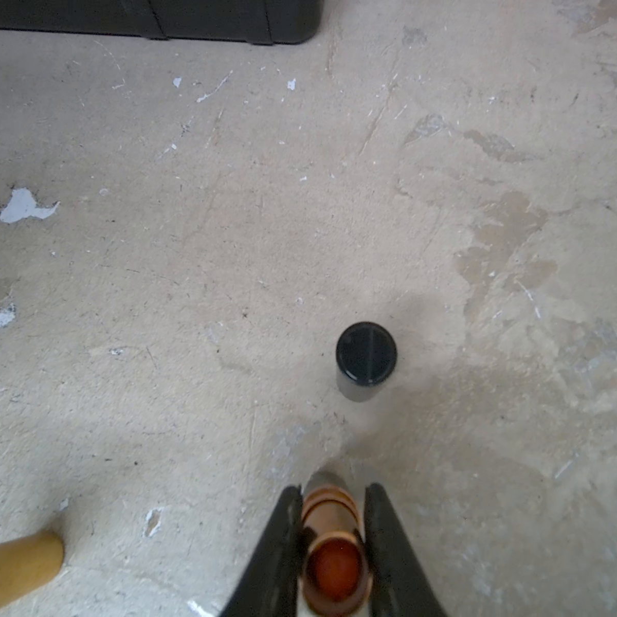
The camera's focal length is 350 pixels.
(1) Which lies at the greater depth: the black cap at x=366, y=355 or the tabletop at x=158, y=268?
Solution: Out of the black cap at x=366, y=355 and the tabletop at x=158, y=268, the one further from the camera is the tabletop.
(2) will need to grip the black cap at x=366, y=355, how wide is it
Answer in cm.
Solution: The estimated width of the black cap at x=366, y=355 is 1.9 centimetres.
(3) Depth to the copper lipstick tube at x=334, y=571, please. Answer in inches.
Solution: From the viewpoint of this photo, the copper lipstick tube at x=334, y=571 is 2.9 inches away.
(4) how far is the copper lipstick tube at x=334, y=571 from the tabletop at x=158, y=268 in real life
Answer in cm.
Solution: Measured point to point, the tabletop at x=158, y=268 and the copper lipstick tube at x=334, y=571 are 15.1 centimetres apart.
